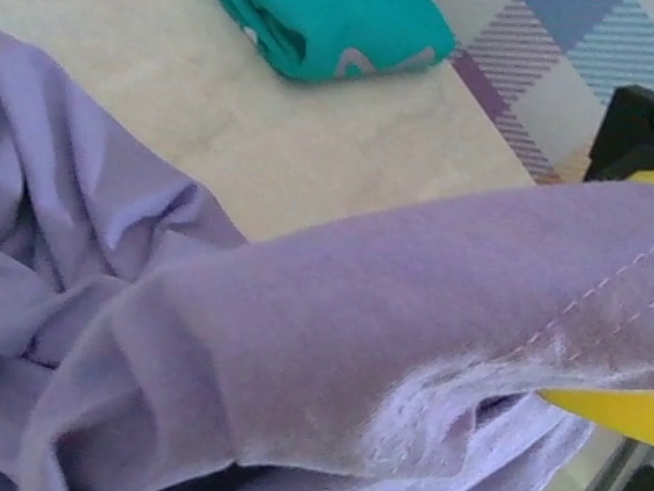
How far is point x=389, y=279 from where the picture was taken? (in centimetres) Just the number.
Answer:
9.7
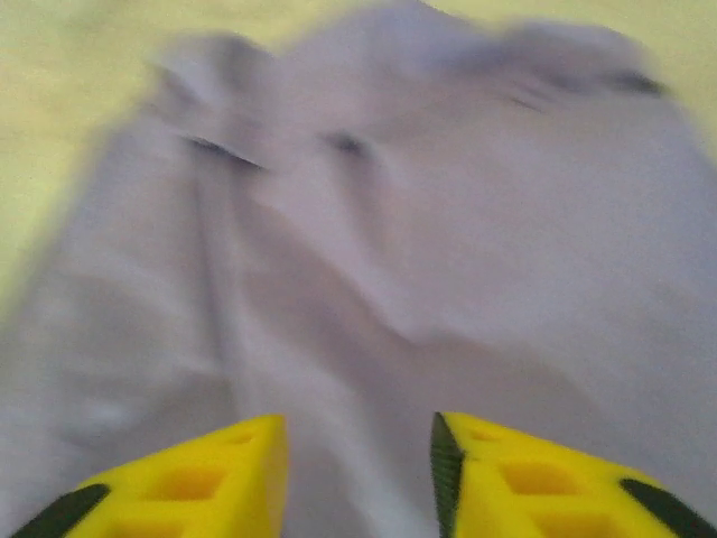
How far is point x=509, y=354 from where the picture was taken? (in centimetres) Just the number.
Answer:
19.8
